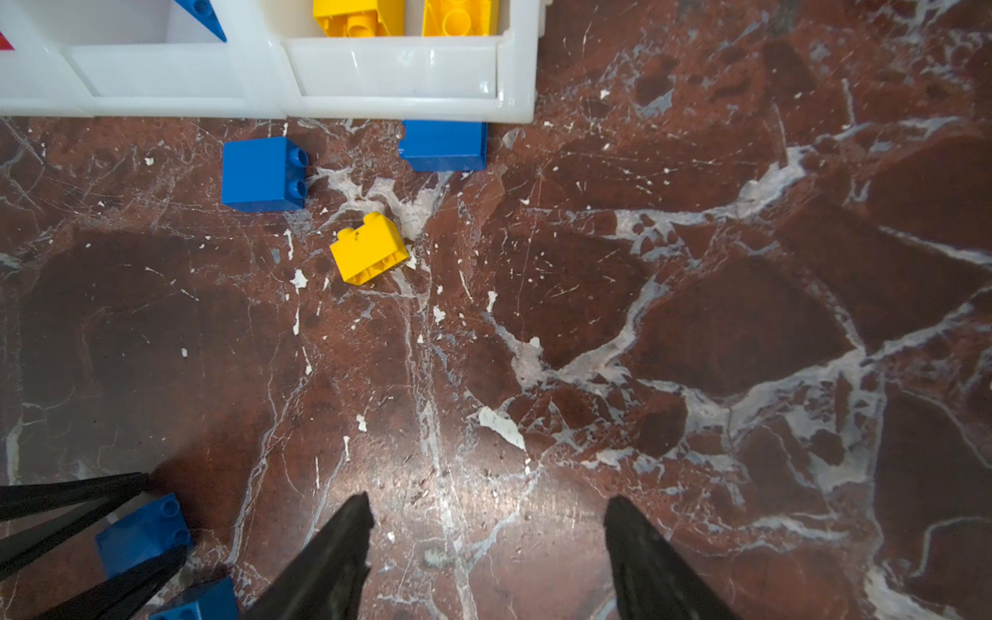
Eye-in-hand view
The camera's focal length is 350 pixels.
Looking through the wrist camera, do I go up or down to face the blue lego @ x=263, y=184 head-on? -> up
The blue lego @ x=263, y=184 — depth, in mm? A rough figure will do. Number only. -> 184
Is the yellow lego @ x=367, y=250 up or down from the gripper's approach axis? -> up
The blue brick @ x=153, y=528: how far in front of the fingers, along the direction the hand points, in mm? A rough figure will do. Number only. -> 57
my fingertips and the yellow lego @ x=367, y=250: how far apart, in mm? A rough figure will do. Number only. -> 124
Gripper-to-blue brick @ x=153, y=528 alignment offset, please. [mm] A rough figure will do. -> left 173 and down 91
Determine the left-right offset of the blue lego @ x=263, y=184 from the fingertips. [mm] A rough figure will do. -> left 113
